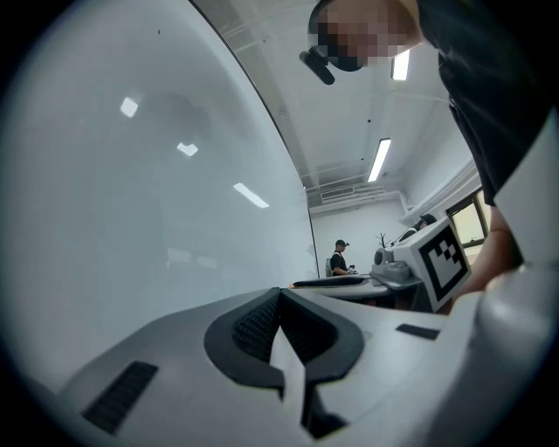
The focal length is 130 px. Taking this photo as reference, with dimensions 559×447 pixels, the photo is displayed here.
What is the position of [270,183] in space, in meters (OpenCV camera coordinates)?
(-0.019, -0.089, 0.285)

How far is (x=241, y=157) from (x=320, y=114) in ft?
8.388

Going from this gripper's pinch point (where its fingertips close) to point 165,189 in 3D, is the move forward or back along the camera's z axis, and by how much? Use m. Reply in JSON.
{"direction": "back", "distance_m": 0.031}

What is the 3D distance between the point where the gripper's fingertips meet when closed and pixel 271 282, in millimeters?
114

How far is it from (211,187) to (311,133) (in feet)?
9.101

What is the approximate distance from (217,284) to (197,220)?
0.204 ft

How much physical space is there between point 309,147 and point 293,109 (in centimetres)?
88.6

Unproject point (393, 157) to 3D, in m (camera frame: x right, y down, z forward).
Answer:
(2.817, -1.636, 2.430)

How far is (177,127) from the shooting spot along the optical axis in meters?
0.086

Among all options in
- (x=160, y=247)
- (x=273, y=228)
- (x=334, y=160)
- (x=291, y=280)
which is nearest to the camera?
(x=160, y=247)

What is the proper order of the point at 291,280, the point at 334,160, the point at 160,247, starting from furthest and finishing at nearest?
the point at 334,160
the point at 291,280
the point at 160,247

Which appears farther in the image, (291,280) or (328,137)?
(328,137)

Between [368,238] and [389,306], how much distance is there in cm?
408.9

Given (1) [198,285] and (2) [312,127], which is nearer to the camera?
(1) [198,285]

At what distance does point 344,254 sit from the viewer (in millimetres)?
3470

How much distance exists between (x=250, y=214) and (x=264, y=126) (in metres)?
0.274

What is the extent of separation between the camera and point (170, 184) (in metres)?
0.083

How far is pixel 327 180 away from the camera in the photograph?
11.583 ft

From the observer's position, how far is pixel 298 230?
1.454 feet

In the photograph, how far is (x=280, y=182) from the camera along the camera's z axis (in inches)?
14.13

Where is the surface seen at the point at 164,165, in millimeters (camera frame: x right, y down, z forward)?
(-88, -45, 78)

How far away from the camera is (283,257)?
28.3cm

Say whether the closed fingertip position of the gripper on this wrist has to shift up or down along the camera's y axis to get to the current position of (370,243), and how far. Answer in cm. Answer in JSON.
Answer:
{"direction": "down", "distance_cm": 49.7}

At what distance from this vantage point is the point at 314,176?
3.373m

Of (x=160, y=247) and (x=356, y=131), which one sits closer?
(x=160, y=247)

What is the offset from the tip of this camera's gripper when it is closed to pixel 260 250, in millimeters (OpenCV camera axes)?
(-36, -12, 91)

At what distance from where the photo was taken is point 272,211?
274 millimetres
